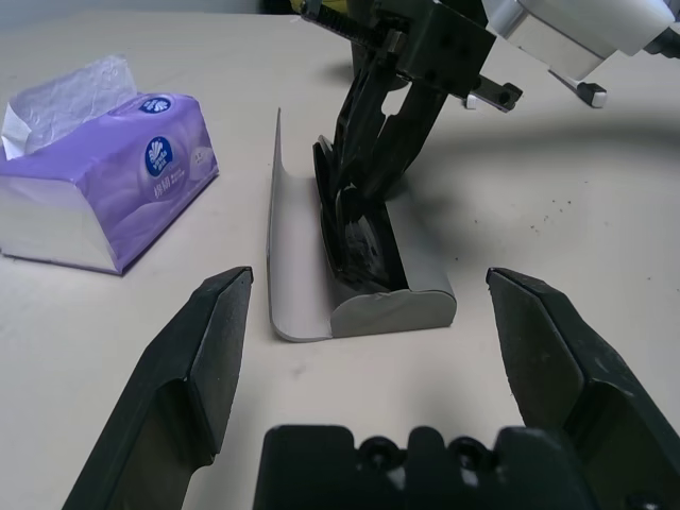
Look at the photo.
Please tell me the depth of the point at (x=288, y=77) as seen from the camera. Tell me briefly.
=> Maybe 504 millimeters.
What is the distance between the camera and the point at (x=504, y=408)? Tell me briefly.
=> About 163 millimeters from the camera.
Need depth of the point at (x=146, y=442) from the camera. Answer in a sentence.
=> I'd estimate 69 millimeters.
